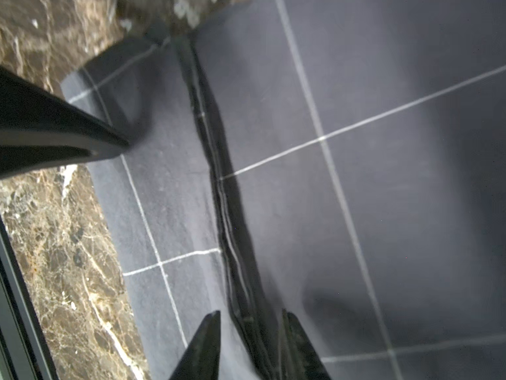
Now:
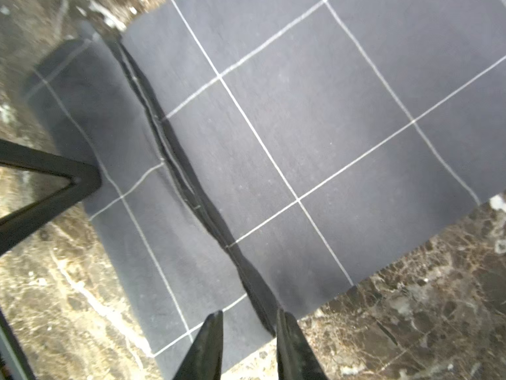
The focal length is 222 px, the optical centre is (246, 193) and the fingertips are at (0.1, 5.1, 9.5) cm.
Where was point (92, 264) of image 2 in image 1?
[122, 311]
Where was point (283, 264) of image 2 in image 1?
out of view
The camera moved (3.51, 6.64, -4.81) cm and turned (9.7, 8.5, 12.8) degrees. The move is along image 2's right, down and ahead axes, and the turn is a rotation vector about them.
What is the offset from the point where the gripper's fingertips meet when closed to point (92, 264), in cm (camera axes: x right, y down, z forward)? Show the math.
In image 1: (122, 311)
Lens distortion: small
Without the rotation = (122, 311) rotated by (-9.7, -8.5, -12.8) degrees = (96, 417)
Parallax in y = 417 - 264 = 153 px
Pixels from centre = 417 - 193 = 224 px
Depth = (focal length · move down - pixels from centre · move ahead) / parallax = (222 · 6.64 - 224 · (-4.81)) / 153 = (1474.08 - (-1077.44)) / 153 = 2551.52 / 153 = 16.7 cm
Right of the camera ≈ -11.6 cm
Down from the camera ≈ 5.0 cm
Offset = (right, down, depth) - fingertips = (-11.6, 5.0, 16.7) - (0.1, 5.1, 9.5) = (-11.7, -0.1, 7.2) cm
Between the fingers? no
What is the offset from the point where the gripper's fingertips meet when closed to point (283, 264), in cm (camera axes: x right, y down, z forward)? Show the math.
In image 1: out of view, so can't triangulate
Depth by eye ≈ 14.8 cm
Right of the camera ≈ 2.4 cm
Down from the camera ≈ 4.4 cm
Offset = (right, down, depth) - fingertips = (2.4, 4.4, 14.8) - (0.1, 5.1, 9.5) = (2.3, -0.7, 5.3) cm
Between the fingers? no
